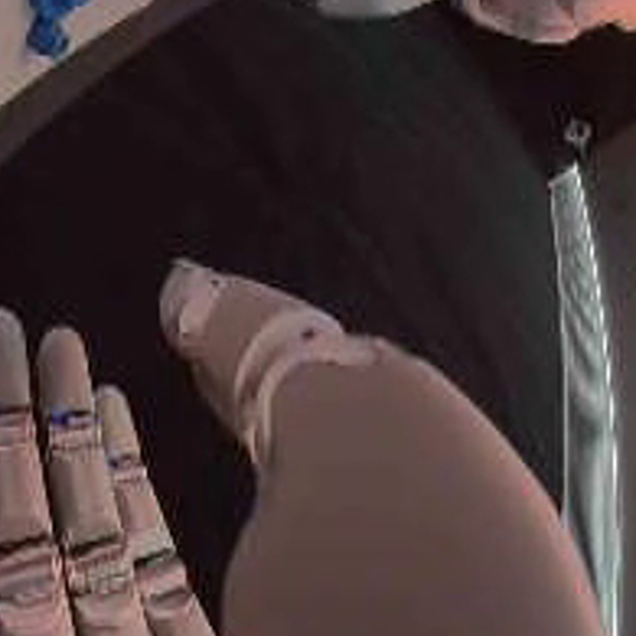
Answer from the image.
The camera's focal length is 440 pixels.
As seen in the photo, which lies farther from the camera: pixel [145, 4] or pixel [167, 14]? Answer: pixel [167, 14]
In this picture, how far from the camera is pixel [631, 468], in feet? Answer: 5.2 ft
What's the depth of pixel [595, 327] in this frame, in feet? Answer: 6.9 ft
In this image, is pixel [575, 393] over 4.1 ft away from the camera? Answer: yes
